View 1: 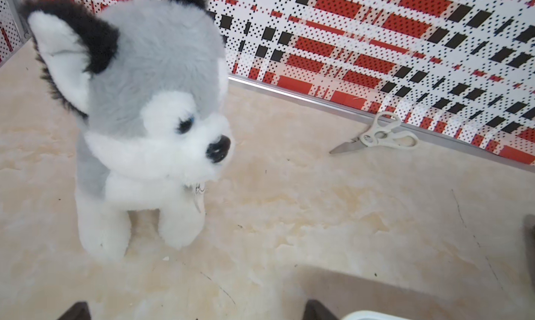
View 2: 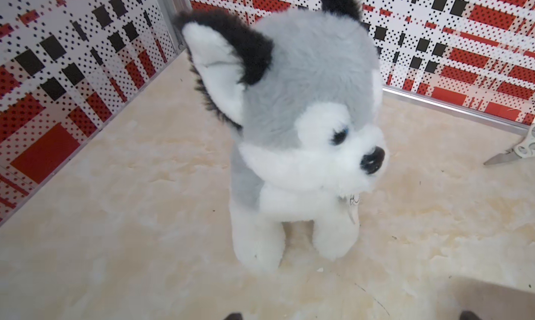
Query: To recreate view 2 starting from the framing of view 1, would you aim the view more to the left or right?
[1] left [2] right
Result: [1] left
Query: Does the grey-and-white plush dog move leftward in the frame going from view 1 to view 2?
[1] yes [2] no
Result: [2] no
